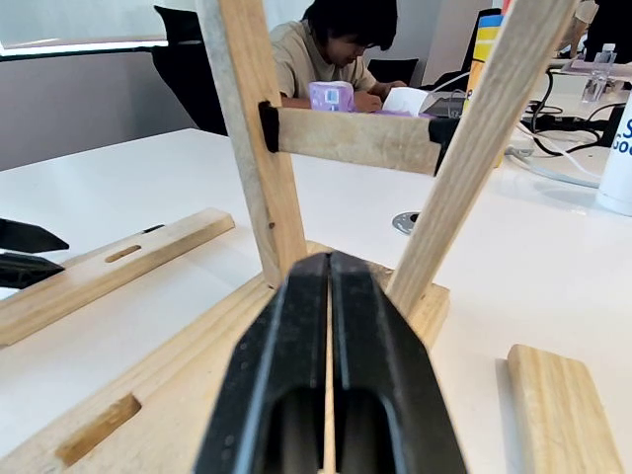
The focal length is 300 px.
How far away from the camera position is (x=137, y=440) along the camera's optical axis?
0.138 metres

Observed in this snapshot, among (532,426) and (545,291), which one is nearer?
(532,426)

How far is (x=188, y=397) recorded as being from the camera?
0.153 meters

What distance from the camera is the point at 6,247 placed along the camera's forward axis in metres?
0.283

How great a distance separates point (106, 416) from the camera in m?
0.148

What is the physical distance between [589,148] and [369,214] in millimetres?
505

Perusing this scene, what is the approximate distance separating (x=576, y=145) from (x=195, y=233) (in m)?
0.692

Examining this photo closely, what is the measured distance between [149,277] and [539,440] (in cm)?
30.7

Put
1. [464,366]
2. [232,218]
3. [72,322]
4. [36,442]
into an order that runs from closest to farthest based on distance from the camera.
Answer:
[36,442], [464,366], [72,322], [232,218]

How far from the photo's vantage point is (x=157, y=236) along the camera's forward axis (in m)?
0.306

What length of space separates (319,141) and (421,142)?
0.057 metres

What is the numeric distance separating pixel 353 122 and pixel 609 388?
21.3 cm

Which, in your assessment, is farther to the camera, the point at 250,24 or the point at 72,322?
the point at 72,322

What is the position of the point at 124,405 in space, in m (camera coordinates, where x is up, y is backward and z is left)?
(-0.079, -0.154, 0.100)

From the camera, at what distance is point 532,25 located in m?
0.095

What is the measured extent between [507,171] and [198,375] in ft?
1.732

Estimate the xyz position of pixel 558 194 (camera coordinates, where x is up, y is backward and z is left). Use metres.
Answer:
(0.077, -0.405, -0.322)

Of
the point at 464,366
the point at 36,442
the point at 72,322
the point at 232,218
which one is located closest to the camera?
the point at 36,442

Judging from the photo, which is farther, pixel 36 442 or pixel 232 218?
pixel 232 218

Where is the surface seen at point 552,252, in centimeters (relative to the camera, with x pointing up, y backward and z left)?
(-0.1, -29.4, -22.7)

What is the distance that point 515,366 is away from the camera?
0.571 feet

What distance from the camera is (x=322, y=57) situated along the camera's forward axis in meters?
0.987

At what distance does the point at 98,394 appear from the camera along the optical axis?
157 mm
